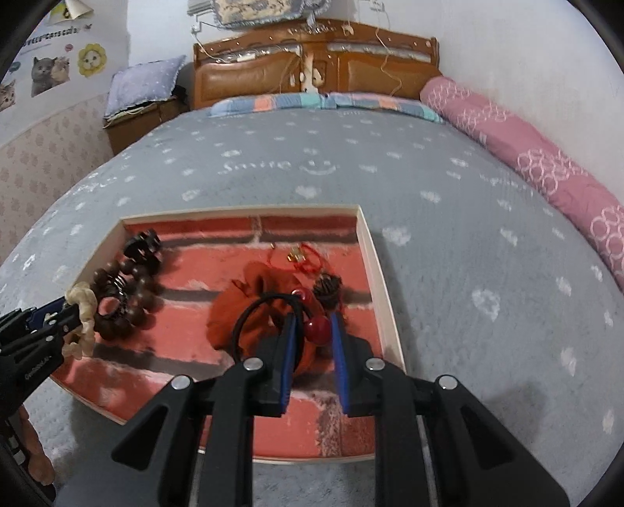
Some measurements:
### How much more remote from the camera is the point at (241,107) than the point at (277,378)? Roughly is fine. Reply in plain English.
97 cm.

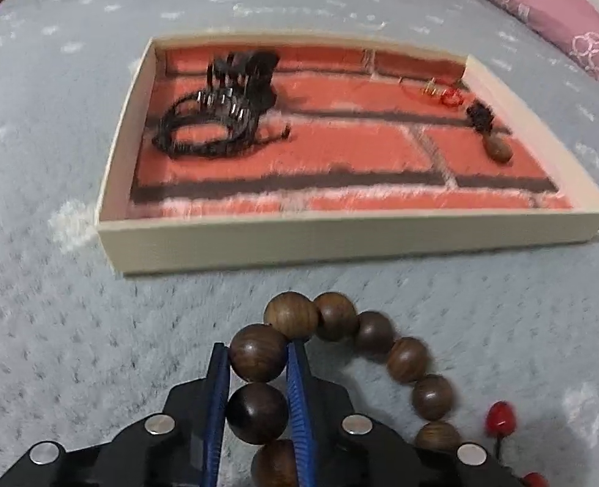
### How much more remote from the camera is the point at (101,172) than the point at (312,284)? Roughly is fine. Reply in plain English.
4 cm.

